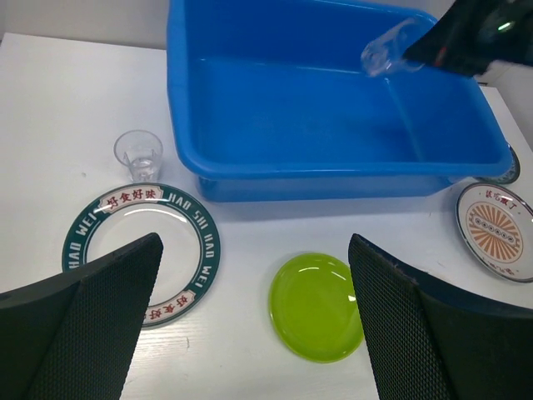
In the photo, the lime-green plate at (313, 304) is found to the right of the gripper.
